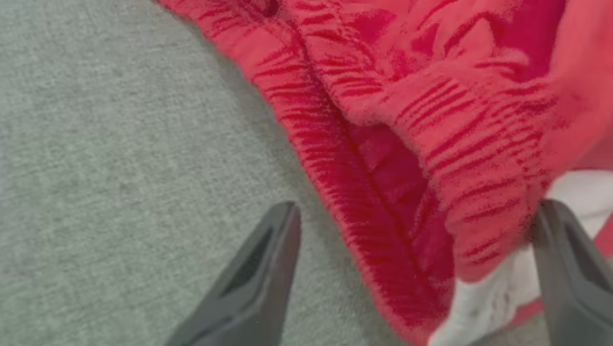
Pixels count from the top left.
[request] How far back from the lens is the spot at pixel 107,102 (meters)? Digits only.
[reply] 0.160
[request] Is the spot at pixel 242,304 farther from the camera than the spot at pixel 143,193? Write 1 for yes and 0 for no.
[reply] 0
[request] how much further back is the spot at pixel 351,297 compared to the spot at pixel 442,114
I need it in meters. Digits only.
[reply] 0.022
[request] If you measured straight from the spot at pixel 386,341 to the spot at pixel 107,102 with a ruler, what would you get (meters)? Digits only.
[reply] 0.097
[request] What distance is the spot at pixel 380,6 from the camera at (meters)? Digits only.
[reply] 0.178
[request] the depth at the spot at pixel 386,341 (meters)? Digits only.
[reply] 0.120
